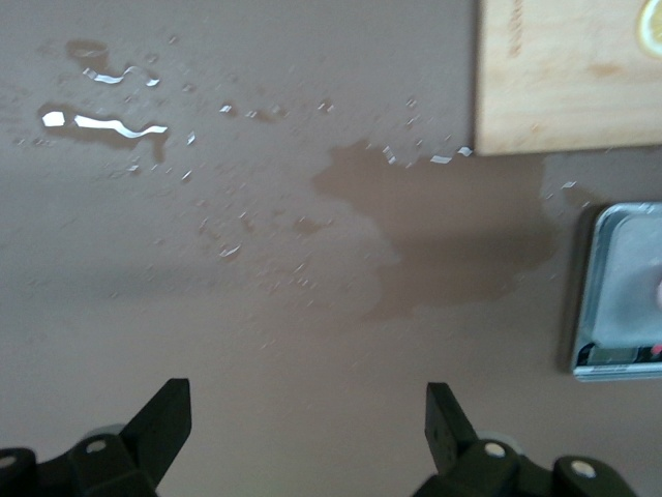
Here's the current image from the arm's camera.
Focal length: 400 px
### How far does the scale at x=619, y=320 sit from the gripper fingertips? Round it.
approx 40 cm

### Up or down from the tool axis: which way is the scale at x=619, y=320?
down

